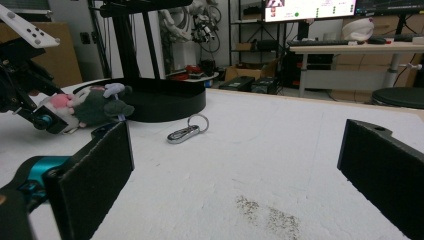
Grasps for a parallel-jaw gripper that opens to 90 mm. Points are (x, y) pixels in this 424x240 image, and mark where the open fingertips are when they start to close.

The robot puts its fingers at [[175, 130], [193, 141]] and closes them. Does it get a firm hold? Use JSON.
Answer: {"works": true}

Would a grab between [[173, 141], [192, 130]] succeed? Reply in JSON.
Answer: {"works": false, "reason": "too_narrow"}

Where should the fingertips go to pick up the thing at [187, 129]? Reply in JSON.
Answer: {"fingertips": [[154, 142], [211, 129]]}

